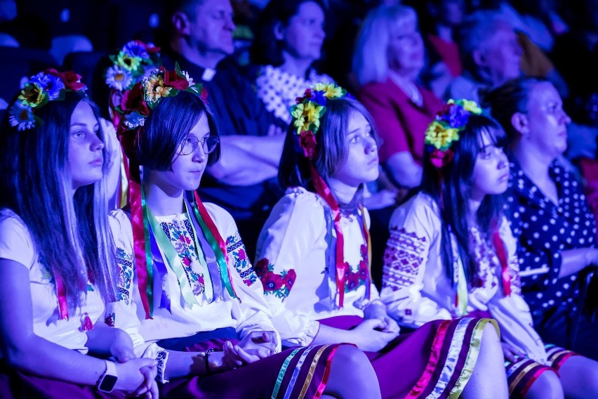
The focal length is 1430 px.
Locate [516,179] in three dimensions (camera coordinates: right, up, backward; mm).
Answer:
(903, 83, -5930)

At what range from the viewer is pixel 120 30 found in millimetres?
6195

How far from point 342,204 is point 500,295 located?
2.69ft

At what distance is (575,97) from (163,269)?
19.6ft

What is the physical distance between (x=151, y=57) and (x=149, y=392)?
223 cm

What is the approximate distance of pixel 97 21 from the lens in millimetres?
6219

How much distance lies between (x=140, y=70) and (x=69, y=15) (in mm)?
1104

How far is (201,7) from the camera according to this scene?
6.14 meters

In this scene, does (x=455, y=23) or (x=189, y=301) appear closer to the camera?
(x=189, y=301)

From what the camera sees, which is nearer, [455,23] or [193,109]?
[193,109]

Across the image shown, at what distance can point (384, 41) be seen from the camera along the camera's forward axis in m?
7.23

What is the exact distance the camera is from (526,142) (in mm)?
6160

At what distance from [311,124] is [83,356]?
1.63 meters

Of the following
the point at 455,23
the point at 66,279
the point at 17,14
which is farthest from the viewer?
the point at 455,23

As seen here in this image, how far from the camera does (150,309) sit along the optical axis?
11.8ft

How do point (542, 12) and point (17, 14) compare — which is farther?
point (542, 12)

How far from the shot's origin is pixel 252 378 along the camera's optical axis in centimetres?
330

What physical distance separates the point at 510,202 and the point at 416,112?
4.30 feet

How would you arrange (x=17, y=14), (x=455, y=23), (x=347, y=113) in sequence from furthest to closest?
1. (x=455, y=23)
2. (x=17, y=14)
3. (x=347, y=113)

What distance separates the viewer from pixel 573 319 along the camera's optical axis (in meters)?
5.68

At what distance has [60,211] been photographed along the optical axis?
3.30 meters

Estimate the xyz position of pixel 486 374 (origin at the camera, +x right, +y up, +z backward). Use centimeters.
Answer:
(52, -49, -400)

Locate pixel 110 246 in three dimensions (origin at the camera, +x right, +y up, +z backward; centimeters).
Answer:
(-46, -11, -350)
